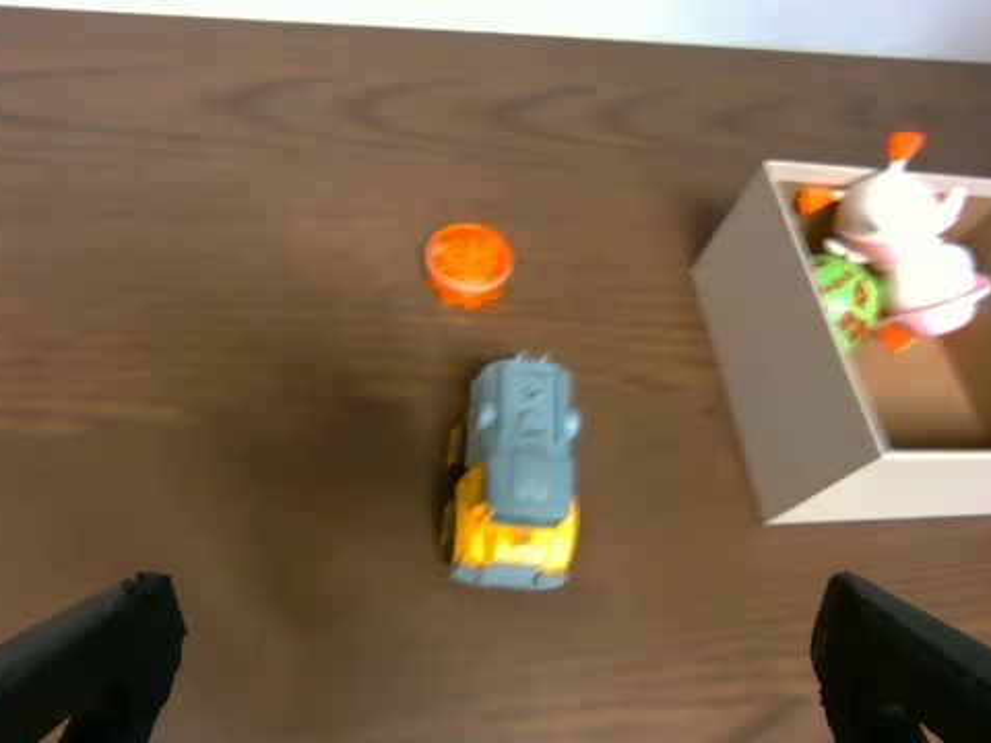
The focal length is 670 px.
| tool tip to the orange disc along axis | 34 centimetres |
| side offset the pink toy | right by 23 centimetres |
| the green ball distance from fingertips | 38 centimetres |
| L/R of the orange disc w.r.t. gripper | left |
